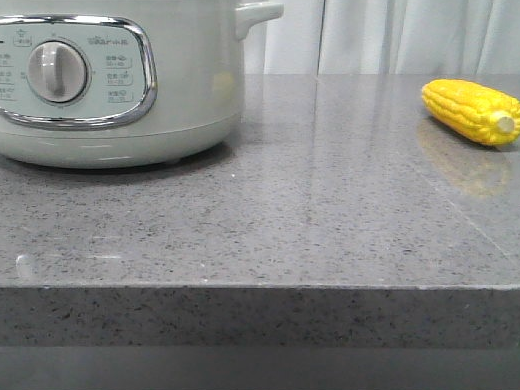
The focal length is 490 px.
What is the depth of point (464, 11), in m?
0.822
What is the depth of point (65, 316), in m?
0.258
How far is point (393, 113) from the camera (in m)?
0.864
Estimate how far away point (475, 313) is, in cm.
25.5
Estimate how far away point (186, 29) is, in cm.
34.9
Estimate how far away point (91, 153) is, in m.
0.354
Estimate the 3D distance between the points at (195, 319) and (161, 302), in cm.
2.0
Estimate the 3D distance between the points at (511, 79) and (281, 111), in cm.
39.1
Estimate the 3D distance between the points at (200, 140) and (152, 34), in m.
0.088
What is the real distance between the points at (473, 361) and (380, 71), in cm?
65.5
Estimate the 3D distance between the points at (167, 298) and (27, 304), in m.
0.073
